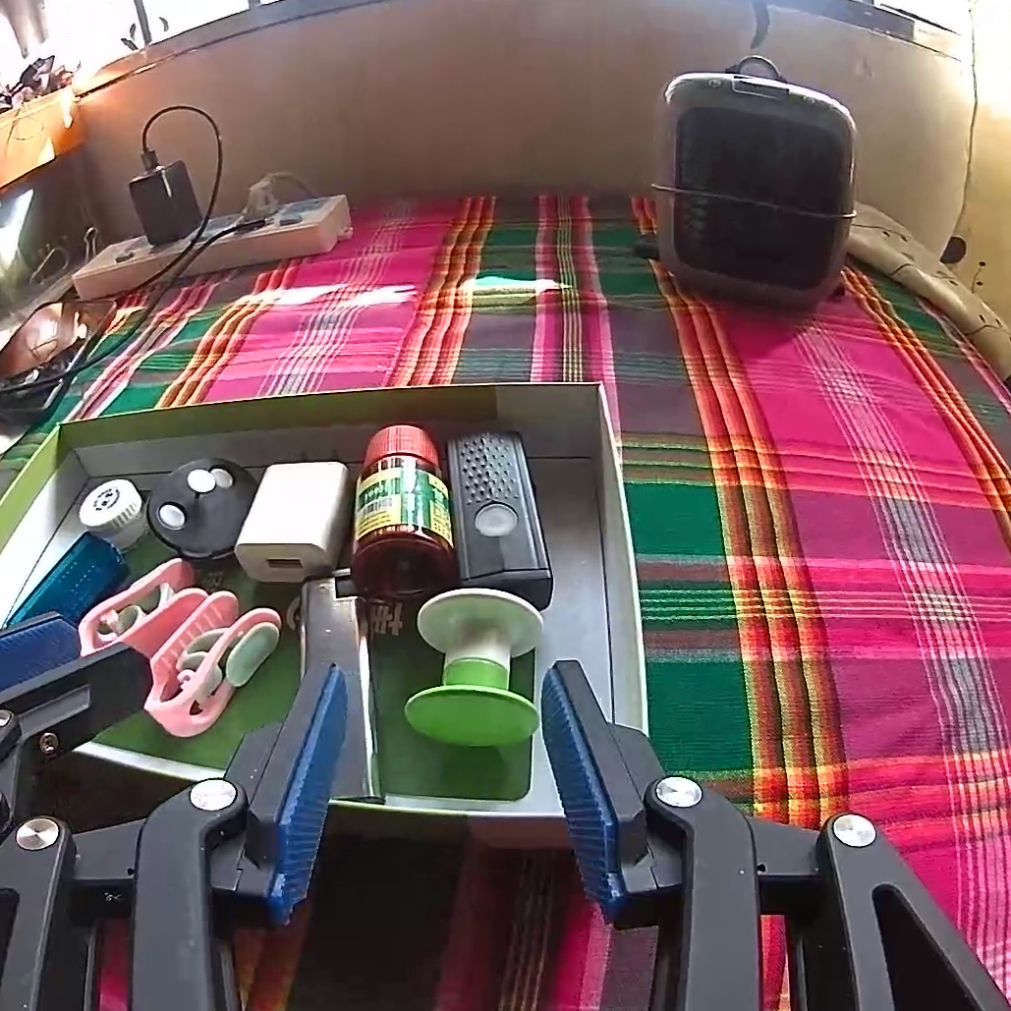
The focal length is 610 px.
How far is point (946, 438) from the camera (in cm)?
21.1
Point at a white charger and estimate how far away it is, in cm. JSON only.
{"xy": [297, 526], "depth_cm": 19.1}
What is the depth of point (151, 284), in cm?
43.2
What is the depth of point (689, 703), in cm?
15.6
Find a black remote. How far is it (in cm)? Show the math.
Location: (499, 538)
Edge pixels: (454, 529), (539, 517)
Span in the image = sqrt((539 - 454)^2 + (529 - 517)^2) = 86 px
True span ≈ 2.6 cm
Distance = focal length * true span / span in the image = 610 * 2.6 / 86 = 18.4 cm
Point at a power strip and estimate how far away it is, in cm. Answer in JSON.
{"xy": [303, 228], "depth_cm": 39.8}
